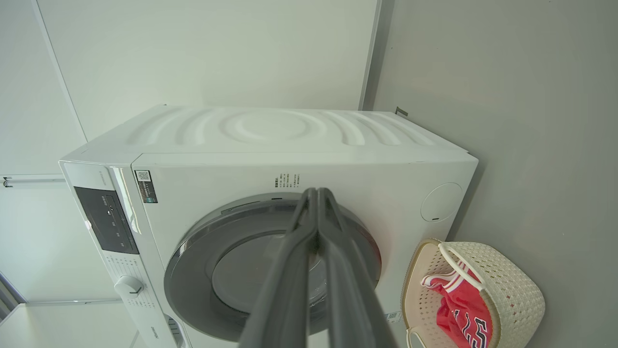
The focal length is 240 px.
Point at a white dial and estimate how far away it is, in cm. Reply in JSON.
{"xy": [129, 286], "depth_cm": 49.4}
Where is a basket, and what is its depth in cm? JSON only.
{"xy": [509, 291], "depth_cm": 37.8}
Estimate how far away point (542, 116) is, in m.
0.39
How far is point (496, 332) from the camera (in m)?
0.34
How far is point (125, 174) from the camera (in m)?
0.39
